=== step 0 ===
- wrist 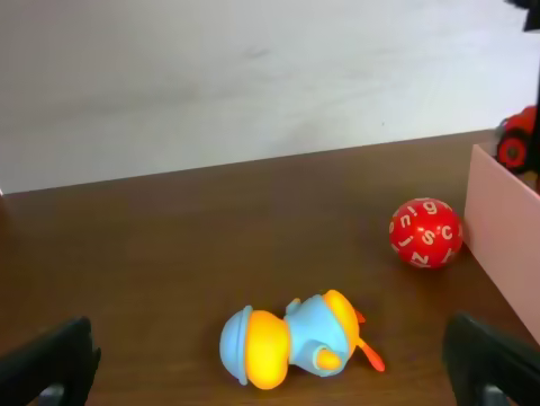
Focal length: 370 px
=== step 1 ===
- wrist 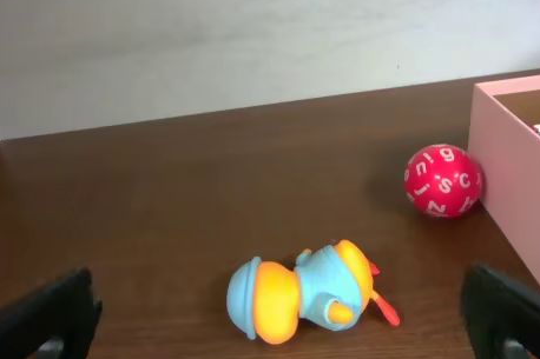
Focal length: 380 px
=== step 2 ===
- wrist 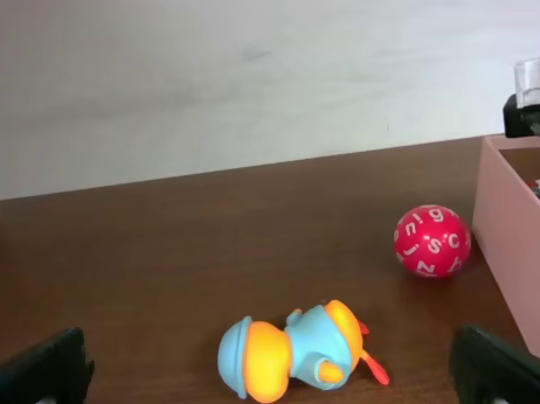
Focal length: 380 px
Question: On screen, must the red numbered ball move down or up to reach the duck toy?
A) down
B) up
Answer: A

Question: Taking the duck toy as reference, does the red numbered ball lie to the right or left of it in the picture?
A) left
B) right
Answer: B

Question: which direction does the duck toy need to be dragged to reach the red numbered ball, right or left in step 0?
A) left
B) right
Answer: B

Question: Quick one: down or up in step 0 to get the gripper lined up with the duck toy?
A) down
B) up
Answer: A

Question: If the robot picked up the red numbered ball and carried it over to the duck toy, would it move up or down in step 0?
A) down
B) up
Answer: A

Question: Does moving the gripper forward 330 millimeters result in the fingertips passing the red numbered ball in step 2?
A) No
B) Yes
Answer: B

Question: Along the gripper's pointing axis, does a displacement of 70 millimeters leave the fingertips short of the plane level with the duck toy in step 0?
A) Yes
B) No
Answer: A

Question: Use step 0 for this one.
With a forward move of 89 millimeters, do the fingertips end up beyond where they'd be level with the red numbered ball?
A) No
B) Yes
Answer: A

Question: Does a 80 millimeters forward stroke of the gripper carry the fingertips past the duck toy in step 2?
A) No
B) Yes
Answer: A

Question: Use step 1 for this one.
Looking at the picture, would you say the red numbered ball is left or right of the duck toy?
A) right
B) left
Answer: A

